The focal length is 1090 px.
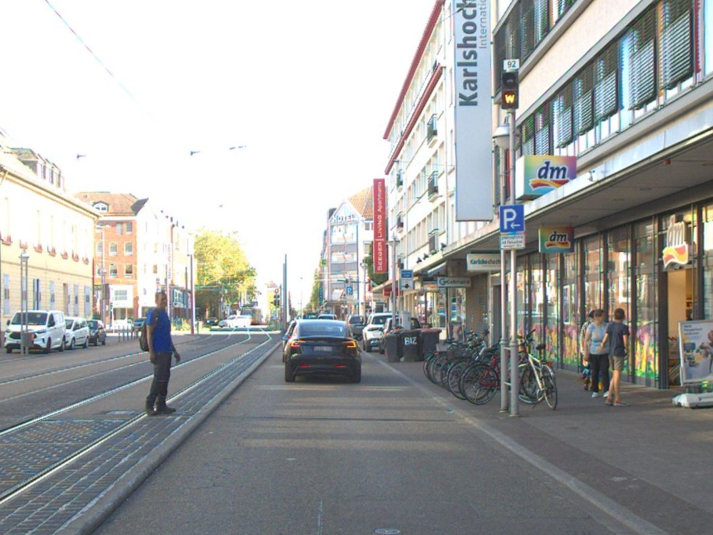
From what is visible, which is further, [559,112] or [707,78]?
[559,112]

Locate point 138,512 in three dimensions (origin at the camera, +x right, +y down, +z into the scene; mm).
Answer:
(-1763, 1887, 8762)

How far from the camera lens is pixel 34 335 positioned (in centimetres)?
5040

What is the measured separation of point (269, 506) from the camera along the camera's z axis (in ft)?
29.8

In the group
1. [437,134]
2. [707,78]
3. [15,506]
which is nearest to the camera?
[15,506]

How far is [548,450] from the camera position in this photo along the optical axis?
1286 centimetres

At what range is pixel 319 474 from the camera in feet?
35.8

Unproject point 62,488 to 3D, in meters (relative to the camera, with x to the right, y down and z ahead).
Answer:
(-2.57, 1.84, 9.49)

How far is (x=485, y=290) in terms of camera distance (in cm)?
4094

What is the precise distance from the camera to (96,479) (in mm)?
9976

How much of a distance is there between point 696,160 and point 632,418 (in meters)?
3.63

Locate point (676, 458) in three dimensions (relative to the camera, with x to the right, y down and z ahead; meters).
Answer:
(3.47, 1.97, 11.80)

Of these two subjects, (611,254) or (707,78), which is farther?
(611,254)

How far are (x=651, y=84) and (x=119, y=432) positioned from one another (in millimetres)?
12188

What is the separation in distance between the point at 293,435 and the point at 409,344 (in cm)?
2328

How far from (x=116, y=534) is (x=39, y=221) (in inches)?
2437

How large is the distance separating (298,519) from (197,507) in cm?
104

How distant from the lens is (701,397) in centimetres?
1694

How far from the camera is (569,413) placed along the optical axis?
56.0 ft

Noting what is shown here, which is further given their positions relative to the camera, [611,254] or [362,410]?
[611,254]

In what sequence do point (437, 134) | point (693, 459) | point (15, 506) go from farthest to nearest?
point (437, 134) > point (693, 459) > point (15, 506)

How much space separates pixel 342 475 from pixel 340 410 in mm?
7757

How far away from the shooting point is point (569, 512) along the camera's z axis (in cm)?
908
